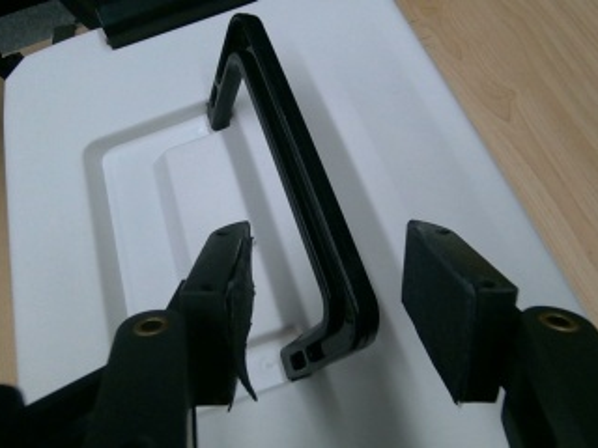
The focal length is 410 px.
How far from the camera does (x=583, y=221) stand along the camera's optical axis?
0.273 m

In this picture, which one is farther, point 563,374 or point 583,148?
point 583,148

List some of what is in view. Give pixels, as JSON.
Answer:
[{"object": "raised black handle", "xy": [292, 178]}]

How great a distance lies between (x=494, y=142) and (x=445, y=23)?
124 mm

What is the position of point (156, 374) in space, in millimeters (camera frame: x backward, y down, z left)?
(-57, 21, 20)

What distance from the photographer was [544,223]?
276mm

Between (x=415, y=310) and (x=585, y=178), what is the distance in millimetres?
262

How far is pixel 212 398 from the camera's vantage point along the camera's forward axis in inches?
2.98

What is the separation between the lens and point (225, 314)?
0.072 metres

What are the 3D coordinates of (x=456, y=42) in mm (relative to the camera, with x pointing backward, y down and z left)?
(-341, -153, -133)

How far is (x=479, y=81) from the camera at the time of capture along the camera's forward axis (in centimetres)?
32.4

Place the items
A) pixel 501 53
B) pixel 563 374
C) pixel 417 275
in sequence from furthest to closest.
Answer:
pixel 501 53
pixel 417 275
pixel 563 374

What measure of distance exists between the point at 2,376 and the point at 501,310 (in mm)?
335

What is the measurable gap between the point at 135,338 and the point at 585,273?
0.944 ft

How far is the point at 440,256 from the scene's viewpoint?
0.083 meters

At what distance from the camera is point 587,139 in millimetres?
295

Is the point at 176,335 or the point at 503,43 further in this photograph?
the point at 503,43

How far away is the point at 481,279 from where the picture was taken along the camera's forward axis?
0.238 feet
